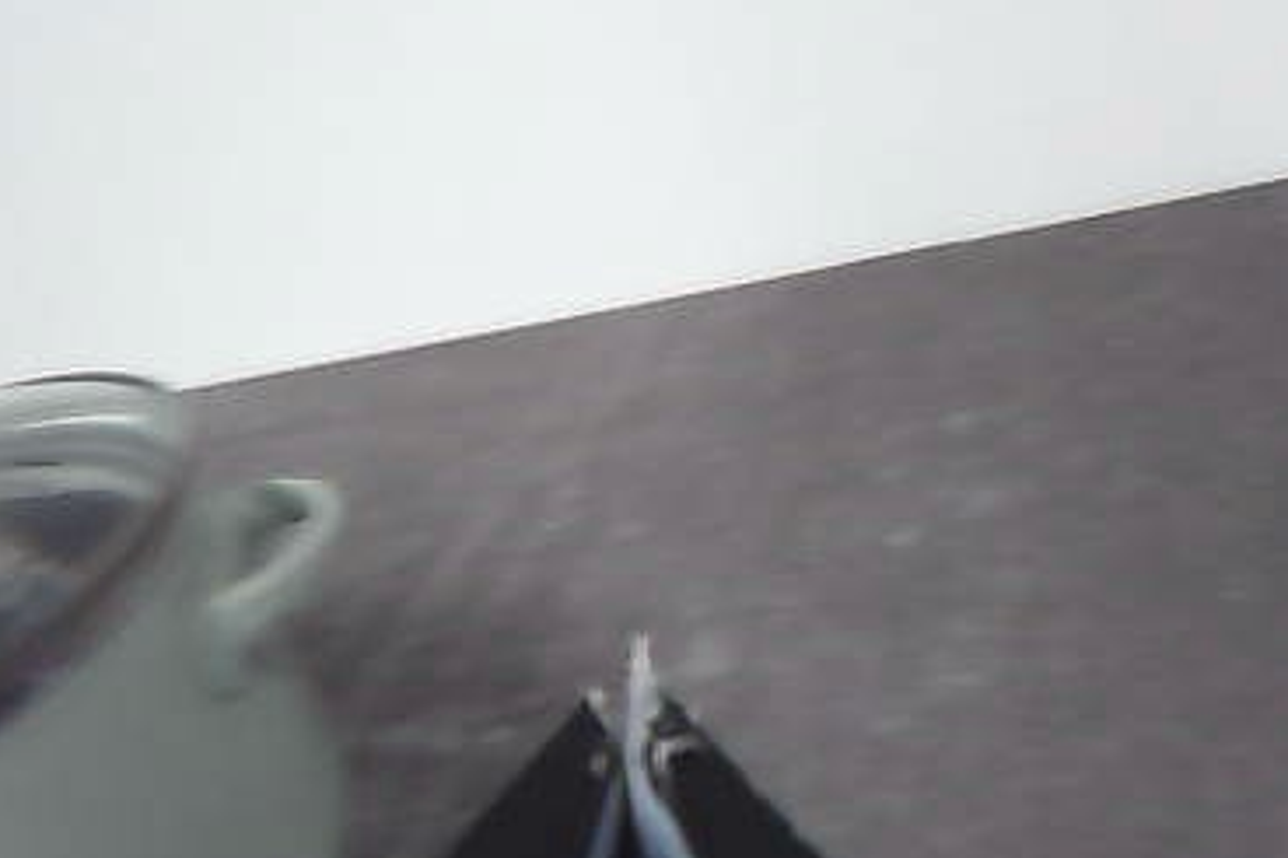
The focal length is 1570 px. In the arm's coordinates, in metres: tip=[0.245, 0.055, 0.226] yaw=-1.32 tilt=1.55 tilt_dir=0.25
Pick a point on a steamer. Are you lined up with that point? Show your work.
Steamer: at (5, 789)
Going straight down, the gripper lands: below the image
Gap right in the image ≈ -0.162 m
Gap up in the image ≈ 0.178 m
Image right, in the arm's axes = (cos(yaw), sin(yaw)) = (cos(-1.32), sin(-1.32)) = (0.248, -0.969)
Image up, in the arm's axes = (-sin(yaw), cos(yaw)) = (0.969, 0.248)
Move = gap right * image right + gap up * image up = -0.162 * (0.248, -0.969) + 0.178 * (0.969, 0.248) = (0.132, 0.201) m
Target = tip + move = (0.245, 0.055) + (0.132, 0.201) = (0.377, 0.256) m
Distance to move = sqrt(0.132^2 + 0.201^2) = 0.240 m
Lined up (within 0.02 m)? 0.240 >= 0.02, so no
